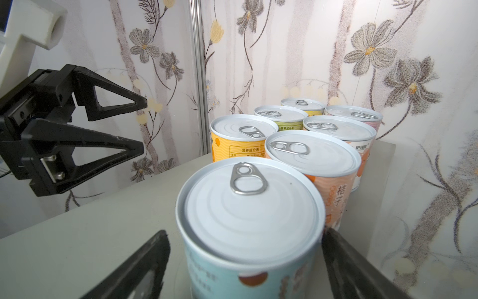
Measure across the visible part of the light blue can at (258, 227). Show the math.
Physical span ≈ 6.2 cm
Edges: (179, 227), (323, 227)
Span in the image = 323 − 179 = 144 px
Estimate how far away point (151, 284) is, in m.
0.084
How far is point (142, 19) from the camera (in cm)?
56.2
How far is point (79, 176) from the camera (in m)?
0.162
